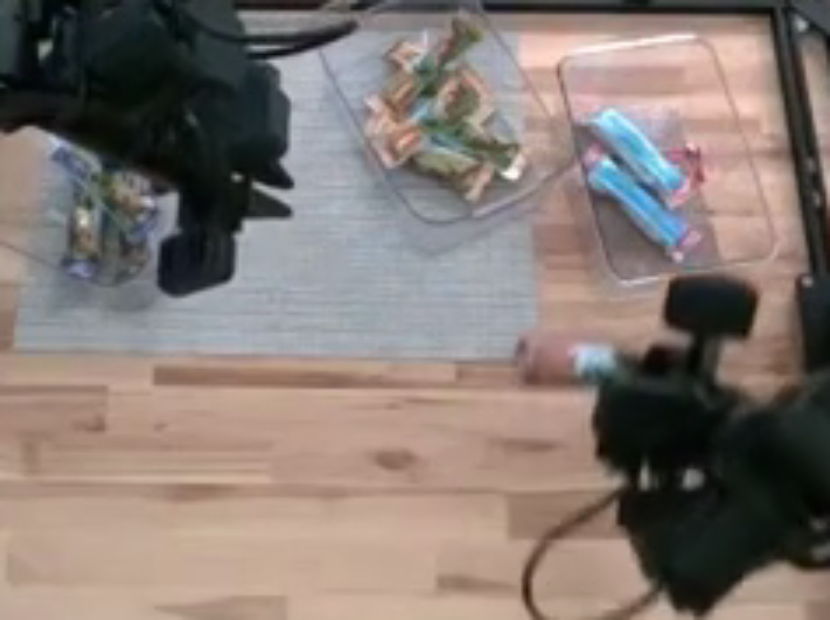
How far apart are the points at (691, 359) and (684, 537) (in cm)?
14.8
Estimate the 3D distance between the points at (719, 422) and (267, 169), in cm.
34.1
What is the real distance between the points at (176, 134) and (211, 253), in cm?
7.6
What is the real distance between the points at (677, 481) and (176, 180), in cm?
40.3
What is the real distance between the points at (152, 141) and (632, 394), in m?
0.343
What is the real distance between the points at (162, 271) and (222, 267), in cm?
4.3
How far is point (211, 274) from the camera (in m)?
0.680
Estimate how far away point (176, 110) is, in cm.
68.9
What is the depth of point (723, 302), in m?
0.748
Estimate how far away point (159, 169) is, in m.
0.695
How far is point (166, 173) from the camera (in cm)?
70.0
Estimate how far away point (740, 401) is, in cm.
72.0
